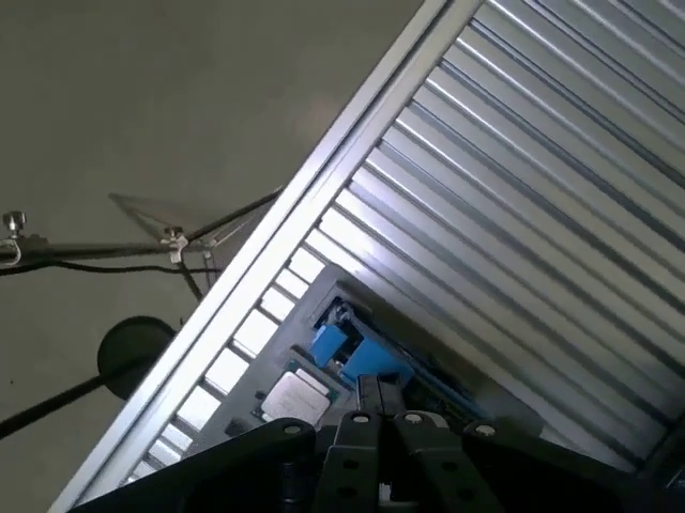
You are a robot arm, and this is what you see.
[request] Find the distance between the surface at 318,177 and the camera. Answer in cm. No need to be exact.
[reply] About 34 cm from the camera.
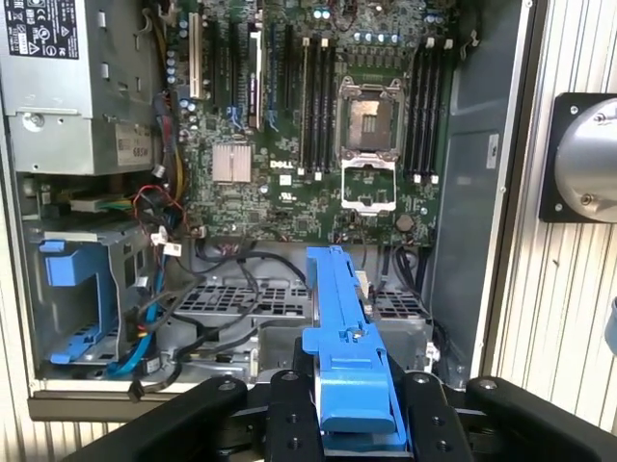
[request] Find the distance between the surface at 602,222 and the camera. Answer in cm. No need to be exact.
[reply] About 49 cm from the camera.
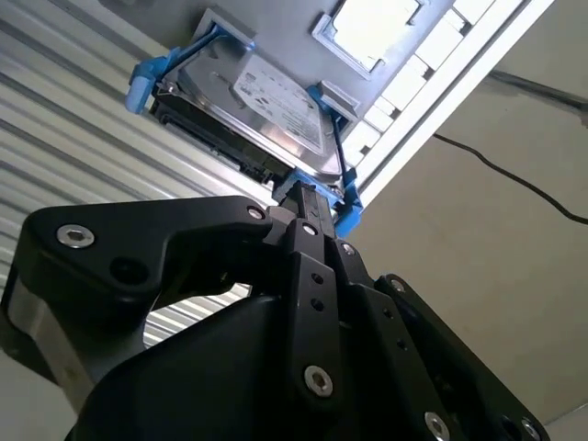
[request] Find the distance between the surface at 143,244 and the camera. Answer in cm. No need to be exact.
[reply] About 8 cm from the camera.
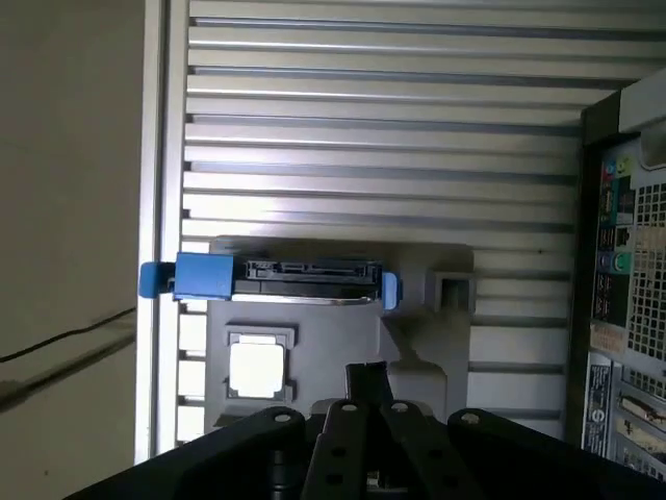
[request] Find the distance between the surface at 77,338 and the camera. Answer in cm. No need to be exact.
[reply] About 117 cm from the camera.
